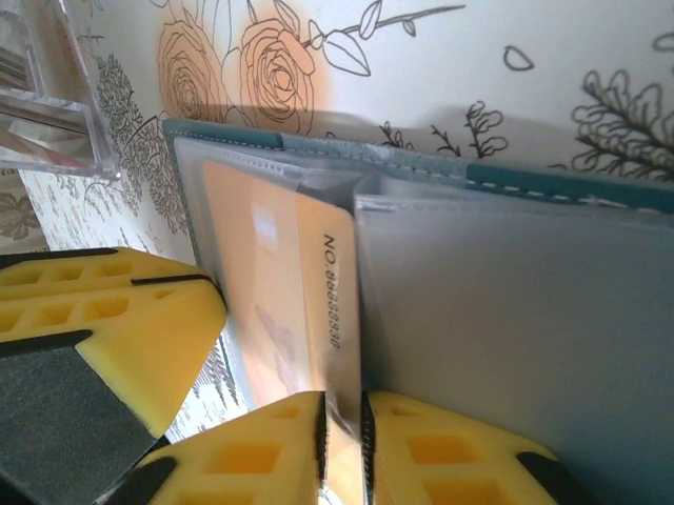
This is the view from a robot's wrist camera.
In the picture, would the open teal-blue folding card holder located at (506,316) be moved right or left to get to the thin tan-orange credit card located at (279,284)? left
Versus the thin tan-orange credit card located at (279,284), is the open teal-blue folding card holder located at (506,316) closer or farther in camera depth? closer
